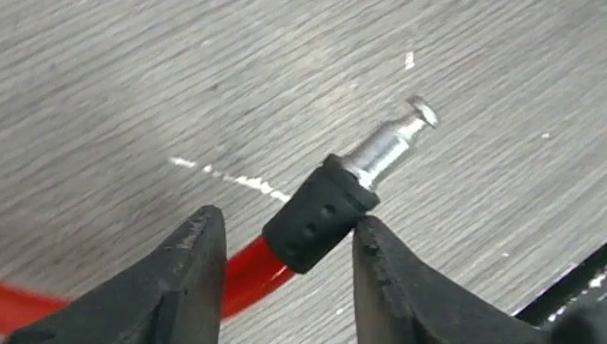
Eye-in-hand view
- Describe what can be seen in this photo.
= A red cable or hose with a black collar and a shiny metal tip lies between two dark gripper fingers. Beneath it is a grey, streaked surface with a few white marks. A dark object with pale specks is partly visible at the lower right edge.
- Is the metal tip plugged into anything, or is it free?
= The metal tip is free and not plugged into anything.
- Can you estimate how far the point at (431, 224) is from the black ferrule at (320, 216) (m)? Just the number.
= 0.112
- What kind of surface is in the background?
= A grey, streaked, wood-look surface
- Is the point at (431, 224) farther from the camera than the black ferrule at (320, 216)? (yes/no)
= yes
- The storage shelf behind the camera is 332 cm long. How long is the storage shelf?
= The storage shelf is 332 cm long.
